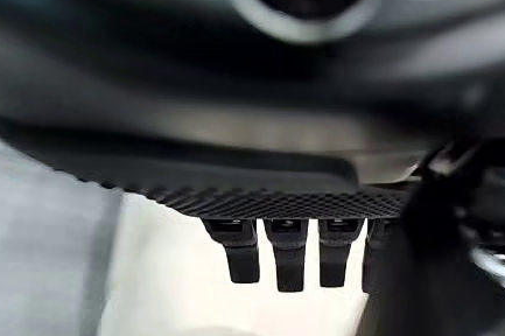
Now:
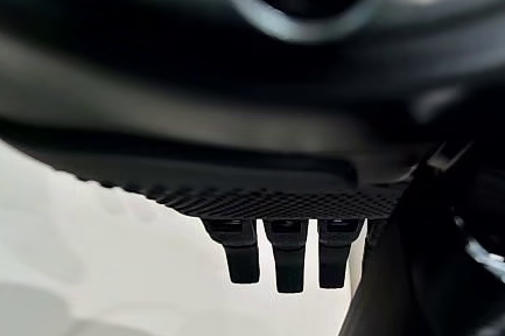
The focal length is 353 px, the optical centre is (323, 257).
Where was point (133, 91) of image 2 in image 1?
on the gripper
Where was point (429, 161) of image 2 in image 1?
on the gripper
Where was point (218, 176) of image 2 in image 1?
on the gripper
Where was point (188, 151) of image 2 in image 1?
on the gripper
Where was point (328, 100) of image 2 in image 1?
on the gripper
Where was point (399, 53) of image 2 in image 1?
on the gripper
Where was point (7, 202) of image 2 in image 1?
hidden
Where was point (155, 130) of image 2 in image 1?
on the gripper
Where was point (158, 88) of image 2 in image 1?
on the gripper
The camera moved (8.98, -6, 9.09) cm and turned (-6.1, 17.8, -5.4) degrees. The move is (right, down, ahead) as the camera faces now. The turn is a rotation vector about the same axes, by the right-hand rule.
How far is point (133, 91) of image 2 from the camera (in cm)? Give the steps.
In image 1: it moves with the camera, so can't triangulate
Depth by eye ≈ 4.9 cm
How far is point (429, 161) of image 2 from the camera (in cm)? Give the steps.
In image 1: it moves with the camera, so can't triangulate
Depth by eye ≈ 6.0 cm
